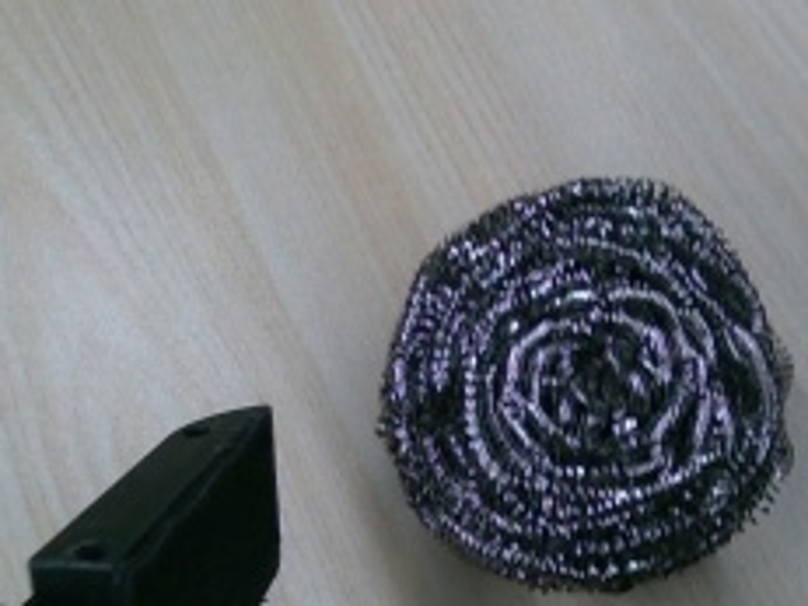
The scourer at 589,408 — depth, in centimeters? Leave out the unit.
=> 9.8
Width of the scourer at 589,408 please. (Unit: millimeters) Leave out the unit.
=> 53
